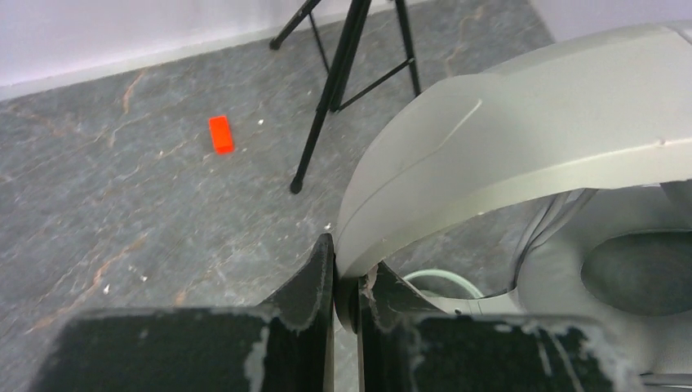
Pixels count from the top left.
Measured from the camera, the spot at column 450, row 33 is 69.3cm away.
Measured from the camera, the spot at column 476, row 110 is 8.2cm away.
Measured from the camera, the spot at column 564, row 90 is 7.4cm away.
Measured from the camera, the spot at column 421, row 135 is 9.0cm away.
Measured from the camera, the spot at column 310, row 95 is 60.3cm away.
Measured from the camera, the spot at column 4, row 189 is 48.4cm away.
